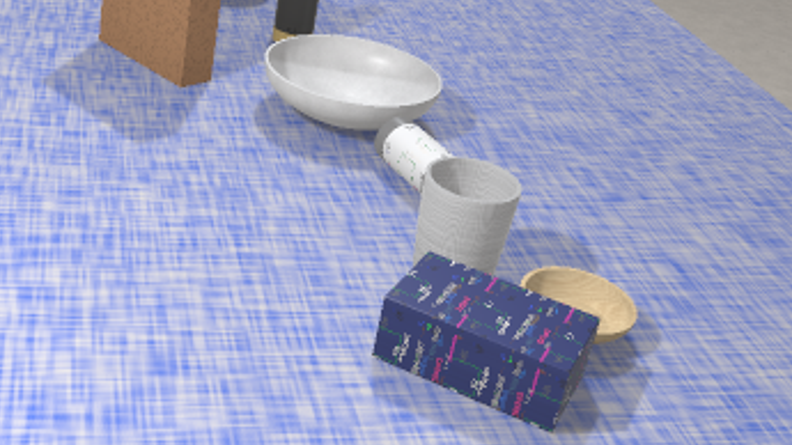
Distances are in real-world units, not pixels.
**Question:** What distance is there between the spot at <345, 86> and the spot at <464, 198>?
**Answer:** 0.37 meters

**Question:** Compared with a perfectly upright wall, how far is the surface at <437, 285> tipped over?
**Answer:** 90 degrees

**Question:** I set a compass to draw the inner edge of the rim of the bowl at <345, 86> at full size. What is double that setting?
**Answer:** 0.17 meters

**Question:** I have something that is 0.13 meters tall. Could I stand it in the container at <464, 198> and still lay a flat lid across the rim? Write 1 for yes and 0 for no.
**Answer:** 0

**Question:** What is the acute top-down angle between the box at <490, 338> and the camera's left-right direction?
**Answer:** 25 degrees

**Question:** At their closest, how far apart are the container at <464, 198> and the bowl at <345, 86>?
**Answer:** 0.16 meters

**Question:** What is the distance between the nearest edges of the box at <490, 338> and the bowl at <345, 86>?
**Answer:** 0.25 meters

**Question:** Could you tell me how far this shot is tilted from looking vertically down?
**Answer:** 62 degrees

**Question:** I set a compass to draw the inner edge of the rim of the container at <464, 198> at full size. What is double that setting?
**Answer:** 0.07 meters

